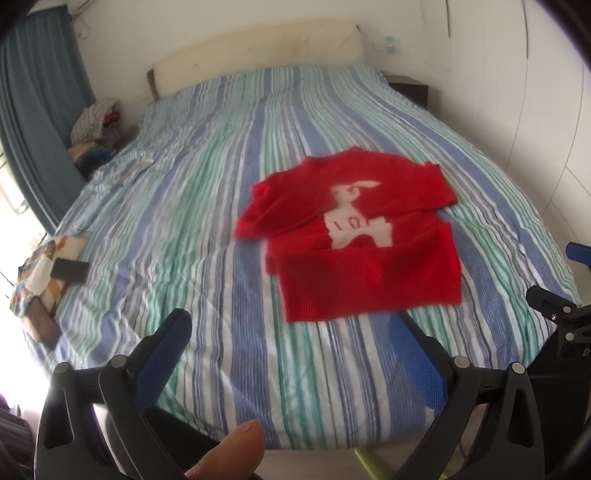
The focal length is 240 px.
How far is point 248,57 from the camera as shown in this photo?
1.24 metres

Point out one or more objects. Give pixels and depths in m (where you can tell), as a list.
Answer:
- bed [200,228]: 0.475 m
- headboard [261,55]: 1.243 m
- red sweater [363,235]: 0.392 m
- blue curtain [36,117]
- patterned cloth [33,263]

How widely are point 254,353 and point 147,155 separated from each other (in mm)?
1059

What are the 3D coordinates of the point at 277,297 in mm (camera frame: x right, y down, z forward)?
(-27, 87, 346)

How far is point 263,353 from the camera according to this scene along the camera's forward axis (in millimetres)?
287

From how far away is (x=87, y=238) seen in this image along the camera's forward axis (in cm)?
54.9

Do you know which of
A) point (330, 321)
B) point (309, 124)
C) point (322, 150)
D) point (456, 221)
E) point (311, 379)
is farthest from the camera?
point (309, 124)

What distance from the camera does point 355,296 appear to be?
0.32 m

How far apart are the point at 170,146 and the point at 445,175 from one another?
3.542 ft

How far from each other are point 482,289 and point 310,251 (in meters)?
0.30

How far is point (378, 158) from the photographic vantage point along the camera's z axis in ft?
1.75

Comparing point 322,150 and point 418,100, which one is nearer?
point 322,150

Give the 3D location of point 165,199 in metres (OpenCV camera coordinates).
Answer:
(-0.369, -0.118, 0.589)

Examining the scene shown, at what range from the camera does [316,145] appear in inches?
25.04

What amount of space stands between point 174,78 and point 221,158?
1355mm

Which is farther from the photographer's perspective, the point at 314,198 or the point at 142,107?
the point at 142,107

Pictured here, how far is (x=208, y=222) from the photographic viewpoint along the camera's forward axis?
484 mm

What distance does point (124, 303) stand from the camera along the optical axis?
14.32 inches
